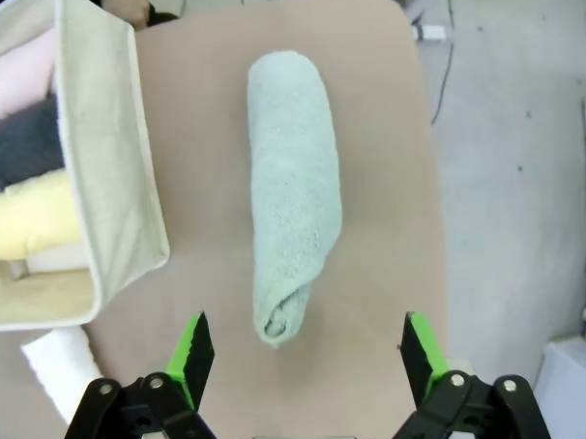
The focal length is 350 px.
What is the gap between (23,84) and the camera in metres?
0.260

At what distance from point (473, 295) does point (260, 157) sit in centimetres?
145.1

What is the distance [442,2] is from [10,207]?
155.4 cm

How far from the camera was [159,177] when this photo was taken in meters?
0.349

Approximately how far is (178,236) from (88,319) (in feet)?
0.492

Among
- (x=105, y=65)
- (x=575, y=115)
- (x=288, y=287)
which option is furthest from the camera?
(x=575, y=115)

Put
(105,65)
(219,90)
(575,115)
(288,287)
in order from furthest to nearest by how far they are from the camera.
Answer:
(575,115), (219,90), (105,65), (288,287)

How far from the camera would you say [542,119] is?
1248mm

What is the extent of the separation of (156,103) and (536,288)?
1733 mm

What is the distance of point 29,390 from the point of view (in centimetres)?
39.7

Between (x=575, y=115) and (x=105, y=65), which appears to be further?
(x=575, y=115)

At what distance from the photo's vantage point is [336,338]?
37.9 cm

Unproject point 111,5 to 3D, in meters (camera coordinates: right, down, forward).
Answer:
(-0.201, -0.236, 0.300)

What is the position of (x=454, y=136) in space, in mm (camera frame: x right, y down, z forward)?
(635, -331, 1267)

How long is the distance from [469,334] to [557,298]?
549 millimetres

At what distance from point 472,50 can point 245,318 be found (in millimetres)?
1405

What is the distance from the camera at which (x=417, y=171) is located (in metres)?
0.349

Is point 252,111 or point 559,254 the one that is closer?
point 252,111

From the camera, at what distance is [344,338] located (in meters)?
0.379

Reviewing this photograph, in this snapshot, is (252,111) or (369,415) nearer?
(252,111)

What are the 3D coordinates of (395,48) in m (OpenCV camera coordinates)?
(0.107, -0.180, 0.329)

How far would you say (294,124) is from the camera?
24.3 centimetres

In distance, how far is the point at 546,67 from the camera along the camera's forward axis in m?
1.205
